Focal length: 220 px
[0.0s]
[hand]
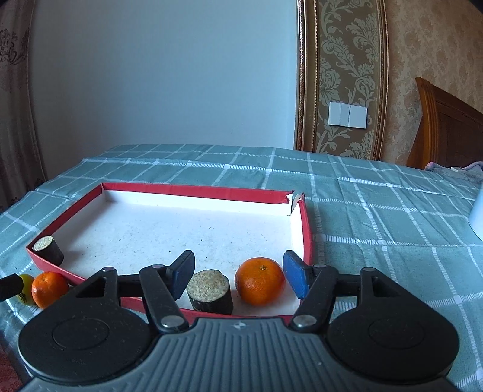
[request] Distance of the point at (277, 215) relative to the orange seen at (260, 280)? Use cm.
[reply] 14.7 cm.
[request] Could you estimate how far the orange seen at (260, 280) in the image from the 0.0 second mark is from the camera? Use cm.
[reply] 17.0 cm.
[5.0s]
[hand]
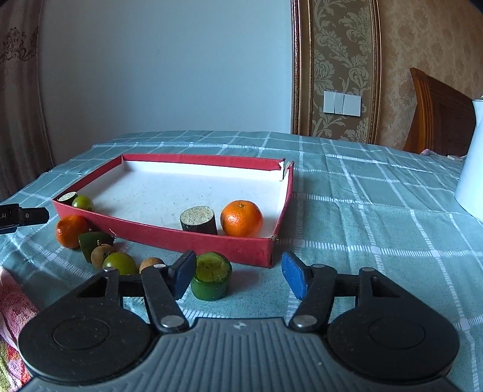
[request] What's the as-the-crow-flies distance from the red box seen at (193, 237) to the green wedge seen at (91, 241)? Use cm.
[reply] 11.1 cm.
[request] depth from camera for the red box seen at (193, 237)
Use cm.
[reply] 19.7 cm.
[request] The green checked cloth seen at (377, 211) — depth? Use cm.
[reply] 27.6 cm.
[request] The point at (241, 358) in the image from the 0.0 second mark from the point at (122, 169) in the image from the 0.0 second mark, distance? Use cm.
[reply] 53.1 cm.
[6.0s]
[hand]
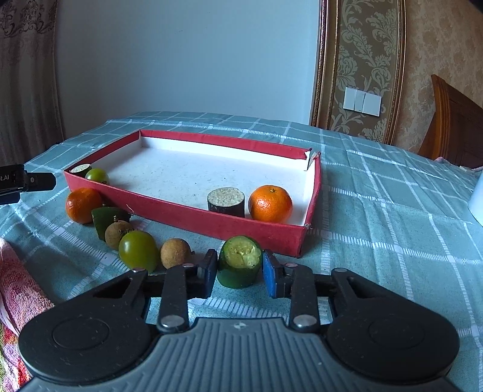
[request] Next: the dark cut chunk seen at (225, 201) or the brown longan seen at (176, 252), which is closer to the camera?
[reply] The brown longan.
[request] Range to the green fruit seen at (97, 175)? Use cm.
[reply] 24.0 cm.
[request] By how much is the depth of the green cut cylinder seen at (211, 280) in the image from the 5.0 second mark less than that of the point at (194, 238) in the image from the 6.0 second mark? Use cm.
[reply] 4.8 cm.
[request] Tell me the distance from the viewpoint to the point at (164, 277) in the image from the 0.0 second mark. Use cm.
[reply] 9.3 cm.
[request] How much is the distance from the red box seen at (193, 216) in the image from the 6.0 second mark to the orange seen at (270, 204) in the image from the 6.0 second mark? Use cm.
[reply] 7.0 cm.
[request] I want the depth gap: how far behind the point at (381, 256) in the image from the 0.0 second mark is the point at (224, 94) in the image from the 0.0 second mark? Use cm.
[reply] 54.6 cm.
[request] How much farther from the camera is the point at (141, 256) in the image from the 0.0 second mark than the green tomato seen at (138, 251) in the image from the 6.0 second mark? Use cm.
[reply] 8.2 cm.
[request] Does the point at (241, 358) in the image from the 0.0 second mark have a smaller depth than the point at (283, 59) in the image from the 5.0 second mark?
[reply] Yes.
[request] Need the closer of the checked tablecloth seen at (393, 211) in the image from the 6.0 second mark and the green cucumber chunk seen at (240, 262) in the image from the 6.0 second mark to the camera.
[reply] The green cucumber chunk.
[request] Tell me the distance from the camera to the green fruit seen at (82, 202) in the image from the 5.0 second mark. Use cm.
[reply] 24.8 cm.
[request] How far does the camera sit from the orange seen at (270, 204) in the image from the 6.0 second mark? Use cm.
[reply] 20.5 cm.
